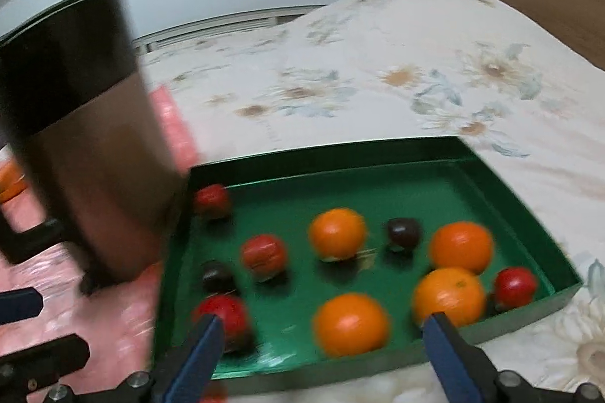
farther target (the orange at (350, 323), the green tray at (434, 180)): The green tray
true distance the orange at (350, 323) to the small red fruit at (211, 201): 6.6 inches
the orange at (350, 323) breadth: 1.6 inches
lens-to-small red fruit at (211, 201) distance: 10.1 inches
